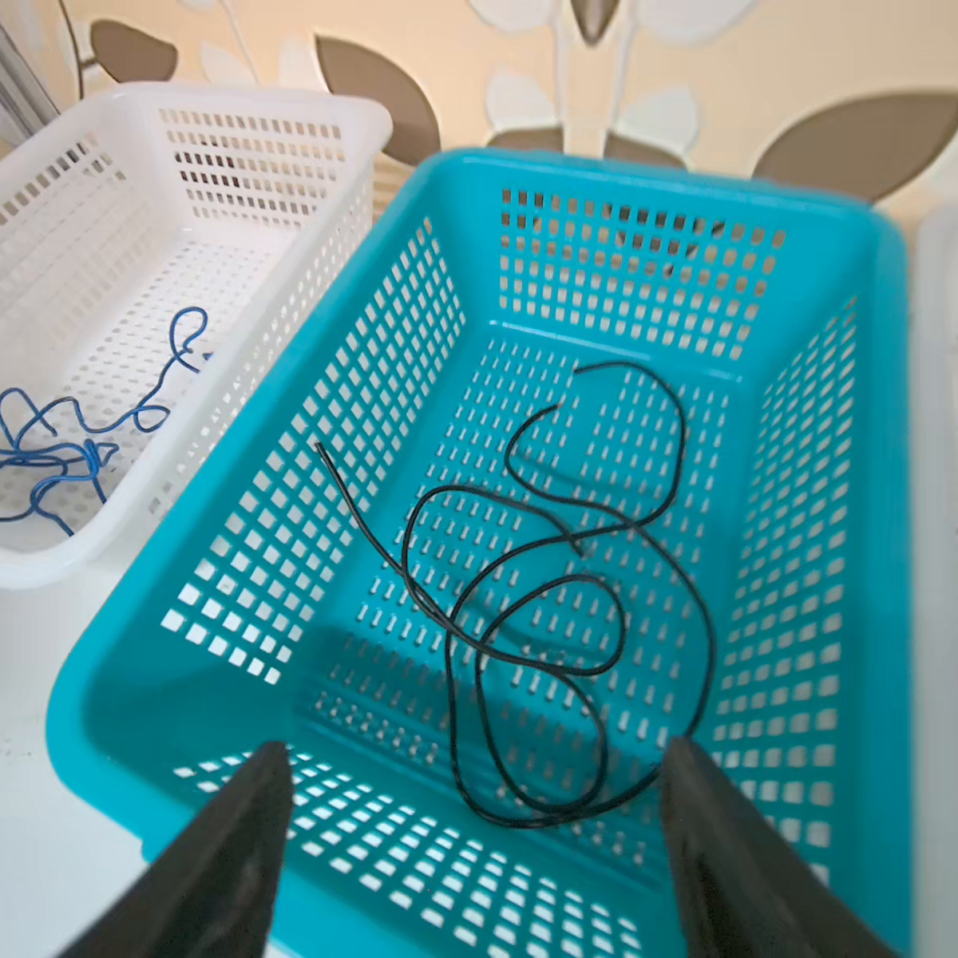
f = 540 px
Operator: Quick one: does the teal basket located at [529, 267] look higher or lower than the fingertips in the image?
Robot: higher
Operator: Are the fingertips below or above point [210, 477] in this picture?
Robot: below
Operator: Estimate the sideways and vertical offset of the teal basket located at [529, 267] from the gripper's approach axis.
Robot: right: 1.5 in, then up: 1.6 in
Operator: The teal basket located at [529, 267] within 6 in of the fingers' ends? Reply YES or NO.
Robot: NO
